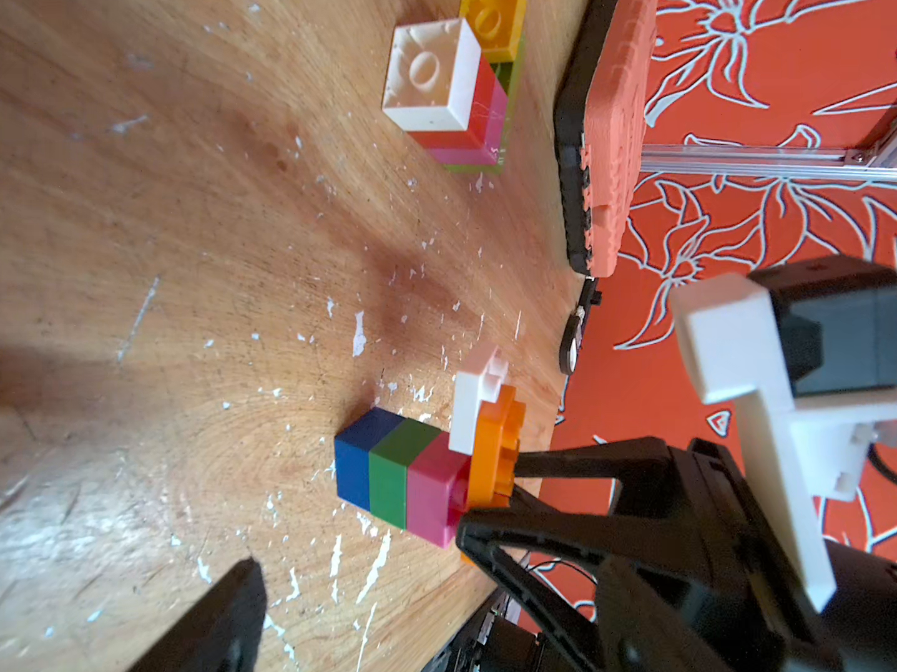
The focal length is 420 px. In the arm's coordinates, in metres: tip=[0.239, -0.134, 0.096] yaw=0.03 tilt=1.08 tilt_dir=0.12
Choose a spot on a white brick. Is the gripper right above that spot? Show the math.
White brick: at (474, 400)
Spot straight below the gripper: (199, 466)
Gap right in the picture ≈ 0.065 m
Gap up in the picture ≈ 0.006 m
Picture right, in the arm's axes = (cos(yaw), sin(yaw)) = (cos(0.03), sin(0.03)) = (1.000, 0.030)
Picture up, in the arm's axes = (-sin(yaw), cos(yaw)) = (-0.030, 1.000)
Move = gap right * picture right + gap up * picture up = 0.065 * (1.000, 0.030) + 0.006 * (-0.030, 1.000) = (0.065, 0.008) m
Target = tip + move = (0.239, -0.134) + (0.065, 0.008) = (0.304, -0.126) m
Distance to move = sqrt(0.065^2 + 0.008^2) = 0.065 m
Lined up (within 0.02 m)? 0.065 >= 0.02, so no
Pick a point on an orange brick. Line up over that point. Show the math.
Orange brick: at (497, 447)
Spot straight below the gripper: (199, 466)
Gap right in the picture ≈ 0.068 m
Gap up in the picture ≈ -0.011 m (measured in the arm's xy plane; from this camera angle, the point appears above the landing spot)
Picture right, in the arm's axes = (cos(yaw), sin(yaw)) = (cos(0.03), sin(0.03)) = (1.000, 0.030)
Picture up, in the arm's axes = (-sin(yaw), cos(yaw)) = (-0.030, 1.000)
Move = gap right * picture right + gap up * picture up = 0.068 * (1.000, 0.030) + (-0.011) * (-0.030, 1.000) = (0.068, -0.009) m
Target = tip + move = (0.239, -0.134) + (0.068, -0.009) = (0.307, -0.143) m
Distance to move = sqrt(0.068^2 + (-0.009)^2) = 0.069 m
Lined up already (within 0.02 m)? 0.069 >= 0.02, so no
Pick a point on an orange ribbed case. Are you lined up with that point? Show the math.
Orange ribbed case: at (610, 122)
Spot straight below the gripper: (199, 466)
Gap right in the picture ≈ 0.368 m
Gap up in the picture ≈ 0.110 m
Picture right, in the arm's axes = (cos(yaw), sin(yaw)) = (cos(0.03), sin(0.03)) = (1.000, 0.030)
Picture up, in the arm's axes = (-sin(yaw), cos(yaw)) = (-0.030, 1.000)
Move = gap right * picture right + gap up * picture up = 0.368 * (1.000, 0.030) + 0.110 * (-0.030, 1.000) = (0.365, 0.121) m
Target = tip + move = (0.239, -0.134) + (0.365, 0.121) = (0.604, -0.013) m
Distance to move = sqrt(0.365^2 + 0.121^2) = 0.385 m
Lined up (within 0.02 m)? 0.385 >= 0.02, so no
